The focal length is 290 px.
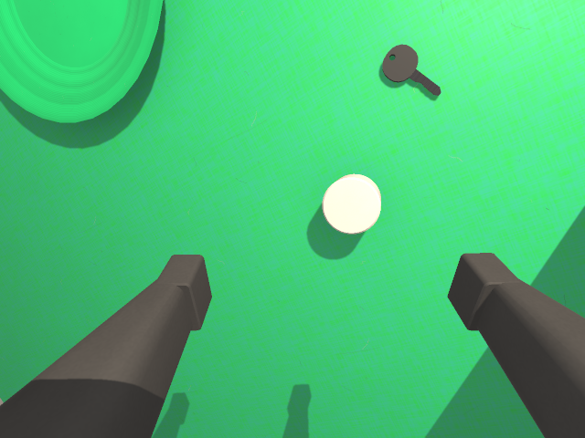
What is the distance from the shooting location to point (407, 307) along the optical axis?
0.242 metres

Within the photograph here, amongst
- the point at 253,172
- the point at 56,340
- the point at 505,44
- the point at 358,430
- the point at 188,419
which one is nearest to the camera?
the point at 505,44

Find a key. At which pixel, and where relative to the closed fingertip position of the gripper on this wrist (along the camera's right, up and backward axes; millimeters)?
[406,67], offset (65, 122, -102)

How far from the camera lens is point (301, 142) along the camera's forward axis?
235mm

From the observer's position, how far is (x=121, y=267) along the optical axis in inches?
12.84

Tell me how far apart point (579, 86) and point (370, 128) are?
0.124 m

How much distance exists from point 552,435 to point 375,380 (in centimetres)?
23.0

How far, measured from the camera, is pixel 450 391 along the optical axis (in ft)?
0.816

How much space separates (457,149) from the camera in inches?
8.07

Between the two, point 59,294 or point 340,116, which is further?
point 59,294

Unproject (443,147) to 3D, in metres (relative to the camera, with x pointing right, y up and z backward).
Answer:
(0.107, 0.051, -0.207)

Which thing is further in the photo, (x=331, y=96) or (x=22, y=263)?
(x=22, y=263)

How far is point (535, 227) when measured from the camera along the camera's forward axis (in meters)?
0.203

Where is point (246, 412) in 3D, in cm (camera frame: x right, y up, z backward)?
(-5.1, -21.4, -32.3)

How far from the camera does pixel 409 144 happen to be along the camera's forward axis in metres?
0.213

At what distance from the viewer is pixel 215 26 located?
0.233 meters

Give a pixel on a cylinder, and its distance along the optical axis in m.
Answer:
(352, 203), 0.208 m

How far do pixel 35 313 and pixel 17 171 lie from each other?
7.54 inches

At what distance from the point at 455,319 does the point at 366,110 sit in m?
0.178
